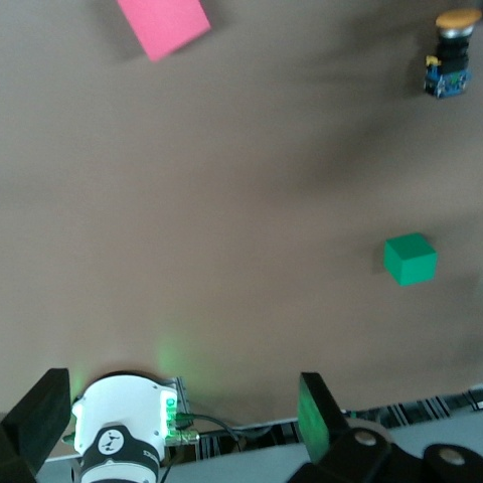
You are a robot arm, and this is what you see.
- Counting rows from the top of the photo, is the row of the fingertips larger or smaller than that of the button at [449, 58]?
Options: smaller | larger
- larger
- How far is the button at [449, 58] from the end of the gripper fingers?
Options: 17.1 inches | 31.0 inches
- 17.1 inches
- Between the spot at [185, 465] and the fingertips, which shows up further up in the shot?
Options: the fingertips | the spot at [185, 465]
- the fingertips
